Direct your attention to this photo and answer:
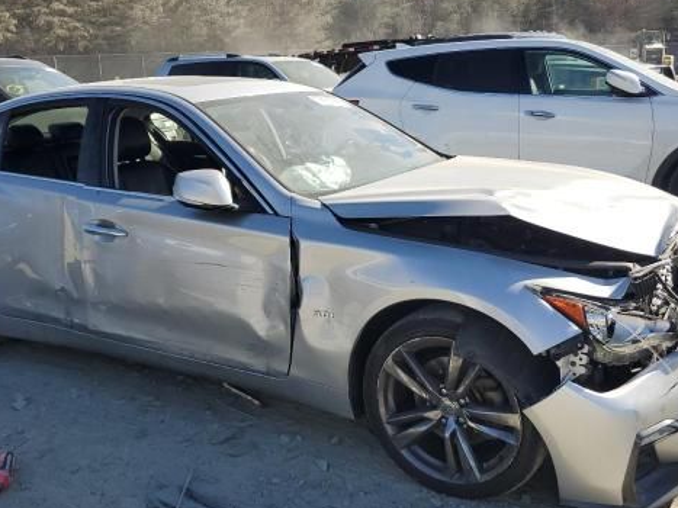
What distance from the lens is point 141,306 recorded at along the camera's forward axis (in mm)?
3873

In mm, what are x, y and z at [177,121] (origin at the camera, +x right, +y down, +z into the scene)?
(-793, -653, 3854)

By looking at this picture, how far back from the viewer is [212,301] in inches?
143

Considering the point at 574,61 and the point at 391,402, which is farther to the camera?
the point at 574,61

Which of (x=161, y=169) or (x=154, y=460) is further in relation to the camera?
(x=161, y=169)

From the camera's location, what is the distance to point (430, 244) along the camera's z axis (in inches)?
123

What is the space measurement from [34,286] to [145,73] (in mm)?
31109

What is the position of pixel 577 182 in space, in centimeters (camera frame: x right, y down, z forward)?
(113, -34, 379)

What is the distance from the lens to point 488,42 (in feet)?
25.3

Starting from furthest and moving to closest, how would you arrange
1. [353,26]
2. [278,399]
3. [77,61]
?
[353,26], [77,61], [278,399]

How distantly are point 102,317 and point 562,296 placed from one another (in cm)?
238

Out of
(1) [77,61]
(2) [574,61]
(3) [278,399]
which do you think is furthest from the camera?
(1) [77,61]

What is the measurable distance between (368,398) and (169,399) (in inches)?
53.2

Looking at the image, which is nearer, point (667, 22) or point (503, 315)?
point (503, 315)

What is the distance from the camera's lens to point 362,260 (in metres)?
3.21

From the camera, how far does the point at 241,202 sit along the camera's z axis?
3.55 metres

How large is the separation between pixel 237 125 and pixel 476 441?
185cm

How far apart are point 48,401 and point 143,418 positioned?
2.06ft

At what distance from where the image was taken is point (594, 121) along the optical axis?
7.17m

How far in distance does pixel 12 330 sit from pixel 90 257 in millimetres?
925

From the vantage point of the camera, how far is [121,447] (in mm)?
3691

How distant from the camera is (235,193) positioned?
3573 mm

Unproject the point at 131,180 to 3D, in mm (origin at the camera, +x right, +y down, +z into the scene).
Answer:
(-1086, -383, 4087)
